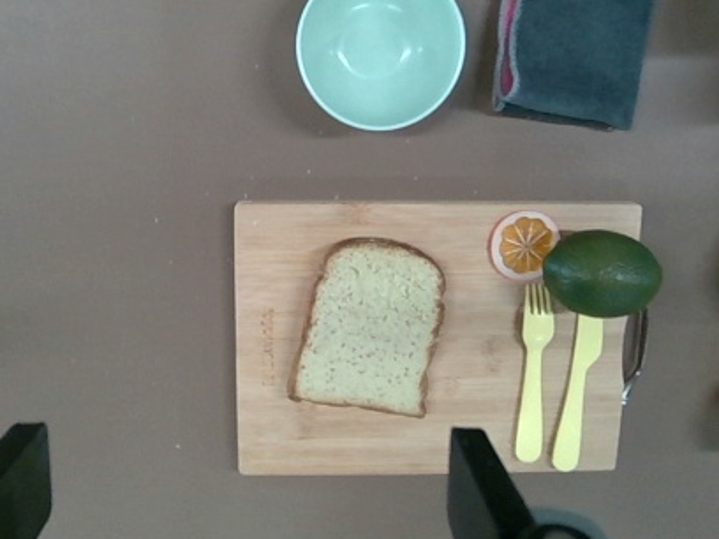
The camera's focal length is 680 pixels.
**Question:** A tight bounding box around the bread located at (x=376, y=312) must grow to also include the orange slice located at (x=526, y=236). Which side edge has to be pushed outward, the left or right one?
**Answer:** right

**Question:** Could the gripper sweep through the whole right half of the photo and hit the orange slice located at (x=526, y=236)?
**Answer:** yes

